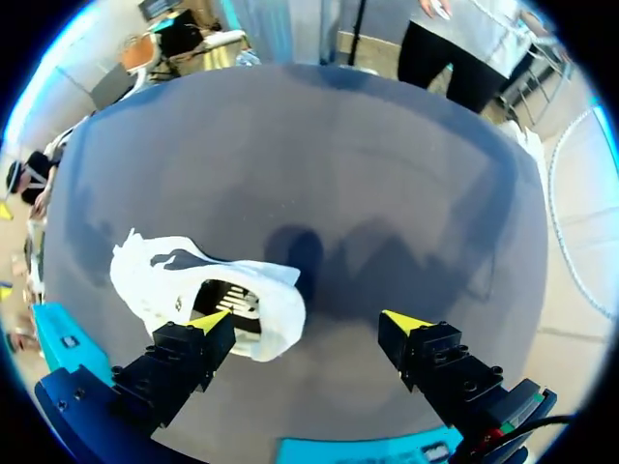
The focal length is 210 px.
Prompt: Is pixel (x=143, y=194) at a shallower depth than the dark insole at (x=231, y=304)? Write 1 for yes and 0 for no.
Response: 0

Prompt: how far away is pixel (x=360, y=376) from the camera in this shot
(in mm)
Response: Around 223mm

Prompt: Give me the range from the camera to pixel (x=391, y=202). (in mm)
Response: Around 248mm

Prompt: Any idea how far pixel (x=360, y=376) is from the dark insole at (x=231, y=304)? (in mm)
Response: Around 192mm

